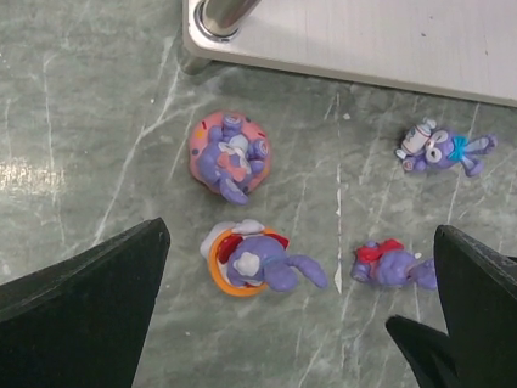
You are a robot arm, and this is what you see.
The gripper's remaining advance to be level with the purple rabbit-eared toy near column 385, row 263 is 0.102 m.
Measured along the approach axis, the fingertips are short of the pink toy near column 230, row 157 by 0.123 m.
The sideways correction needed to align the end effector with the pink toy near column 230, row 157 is 0.052 m to the left.
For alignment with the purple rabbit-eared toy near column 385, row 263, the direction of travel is right.
